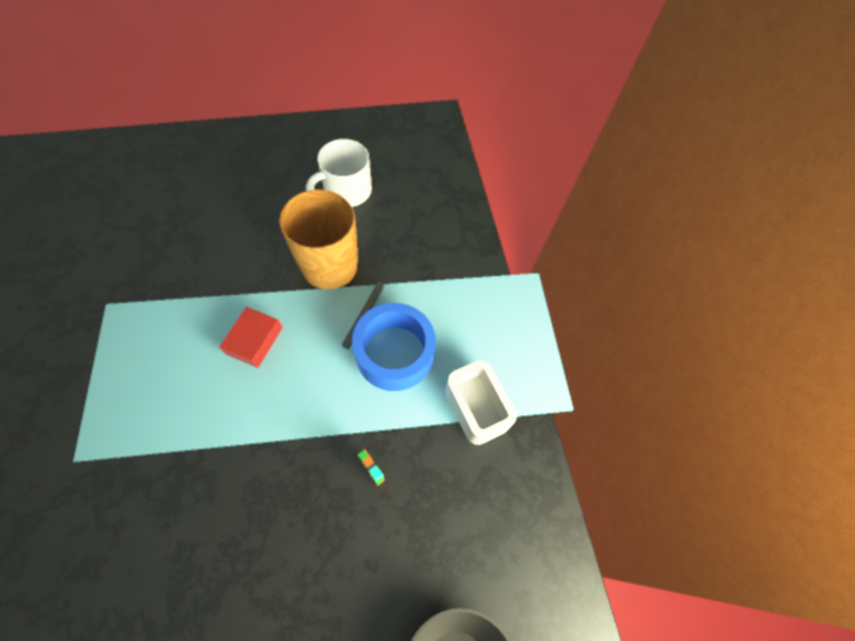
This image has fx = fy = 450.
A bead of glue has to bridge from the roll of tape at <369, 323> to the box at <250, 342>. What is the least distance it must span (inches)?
4.0 inches

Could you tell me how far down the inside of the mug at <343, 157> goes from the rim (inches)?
2.4 inches

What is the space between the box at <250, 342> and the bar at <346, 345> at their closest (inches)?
3.3 inches

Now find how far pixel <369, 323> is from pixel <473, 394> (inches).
6.1 inches

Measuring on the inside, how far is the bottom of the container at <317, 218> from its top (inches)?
4.1 inches

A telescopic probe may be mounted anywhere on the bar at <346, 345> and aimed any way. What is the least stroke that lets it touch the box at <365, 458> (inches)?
5.4 inches

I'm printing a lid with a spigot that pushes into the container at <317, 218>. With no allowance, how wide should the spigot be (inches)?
3.4 inches

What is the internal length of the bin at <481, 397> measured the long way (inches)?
2.7 inches

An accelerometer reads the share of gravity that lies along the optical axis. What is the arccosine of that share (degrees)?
26°

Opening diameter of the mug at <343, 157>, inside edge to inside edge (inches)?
2.7 inches

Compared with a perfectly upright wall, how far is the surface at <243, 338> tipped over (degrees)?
90°

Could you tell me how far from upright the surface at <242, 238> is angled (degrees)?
90°

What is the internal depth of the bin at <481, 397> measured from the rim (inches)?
1.3 inches

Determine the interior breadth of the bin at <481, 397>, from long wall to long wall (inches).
1.5 inches

